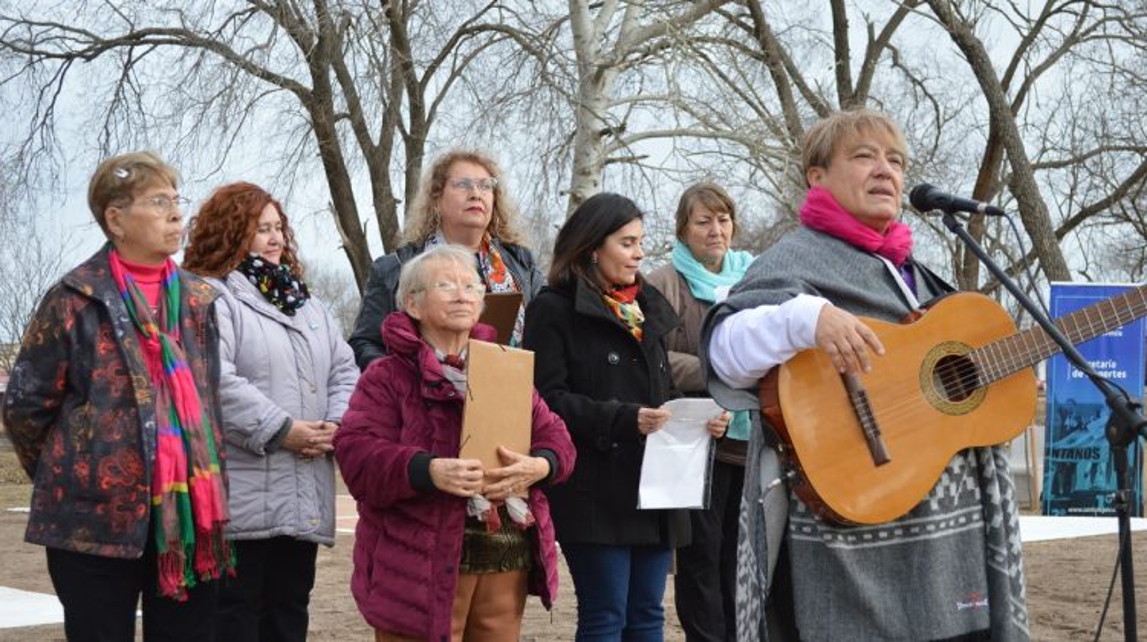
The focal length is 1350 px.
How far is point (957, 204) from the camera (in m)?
3.451
